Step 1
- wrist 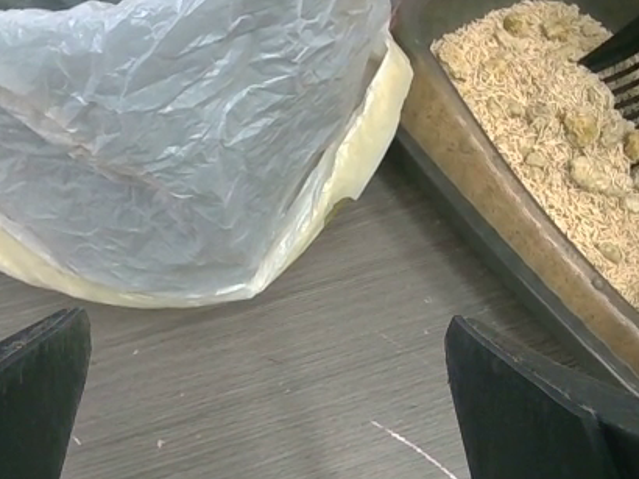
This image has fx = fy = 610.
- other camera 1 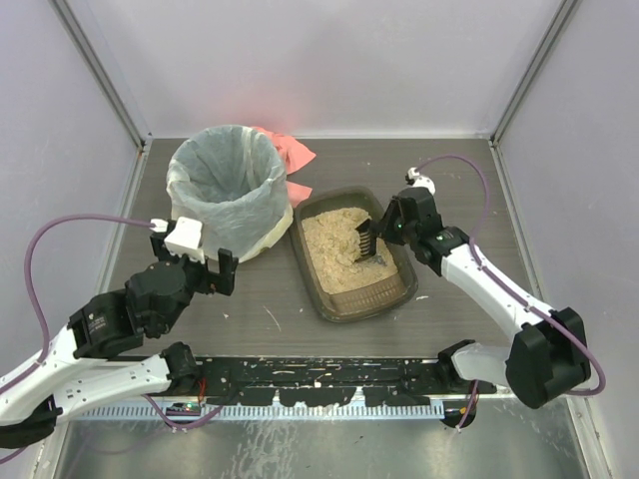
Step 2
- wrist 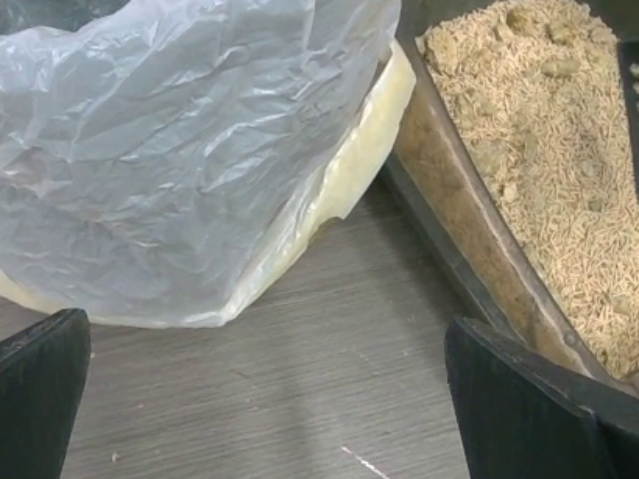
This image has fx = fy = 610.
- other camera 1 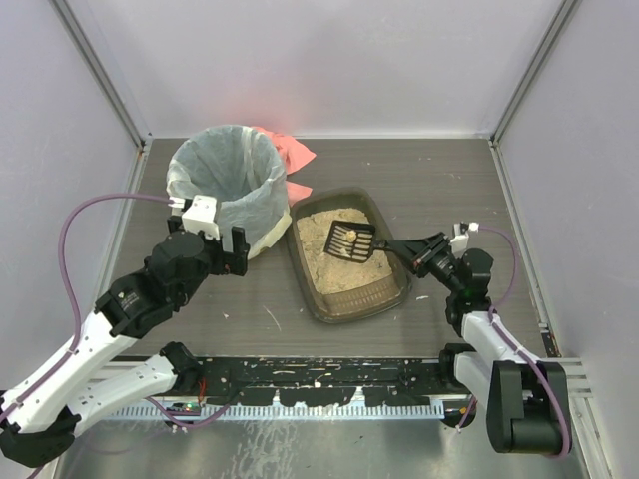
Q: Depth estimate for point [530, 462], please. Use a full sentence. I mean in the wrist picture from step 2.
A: Point [530, 462] sits 103 millimeters from the camera.
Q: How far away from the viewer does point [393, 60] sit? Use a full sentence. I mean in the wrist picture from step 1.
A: Point [393, 60] sits 360 millimeters from the camera.
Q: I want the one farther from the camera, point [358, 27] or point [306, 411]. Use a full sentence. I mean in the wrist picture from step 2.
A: Of point [358, 27] and point [306, 411], the one with the larger depth is point [306, 411].
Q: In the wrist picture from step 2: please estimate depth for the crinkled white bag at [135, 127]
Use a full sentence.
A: The scene depth at the crinkled white bag at [135, 127] is 158 millimeters.
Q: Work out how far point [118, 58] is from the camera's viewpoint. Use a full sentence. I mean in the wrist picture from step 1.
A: Along the camera's viewing axis, point [118, 58] is 187 millimeters out.
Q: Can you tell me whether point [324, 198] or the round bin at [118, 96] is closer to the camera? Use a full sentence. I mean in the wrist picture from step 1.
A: For point [324, 198] versus the round bin at [118, 96], closer to the camera is the round bin at [118, 96].
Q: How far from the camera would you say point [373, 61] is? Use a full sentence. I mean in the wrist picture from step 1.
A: The photo places point [373, 61] at a depth of 353 millimeters.
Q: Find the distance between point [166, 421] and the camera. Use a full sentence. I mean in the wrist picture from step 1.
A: Point [166, 421] is at a depth of 400 millimeters.
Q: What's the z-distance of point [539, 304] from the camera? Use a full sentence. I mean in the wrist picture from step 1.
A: The range from the camera to point [539, 304] is 385 millimeters.
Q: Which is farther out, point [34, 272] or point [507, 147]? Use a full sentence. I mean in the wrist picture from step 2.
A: Of point [34, 272] and point [507, 147], the one sitting further away is point [507, 147].
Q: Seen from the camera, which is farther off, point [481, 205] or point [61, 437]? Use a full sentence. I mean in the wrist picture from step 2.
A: As for point [481, 205] and point [61, 437], the farther away is point [481, 205].
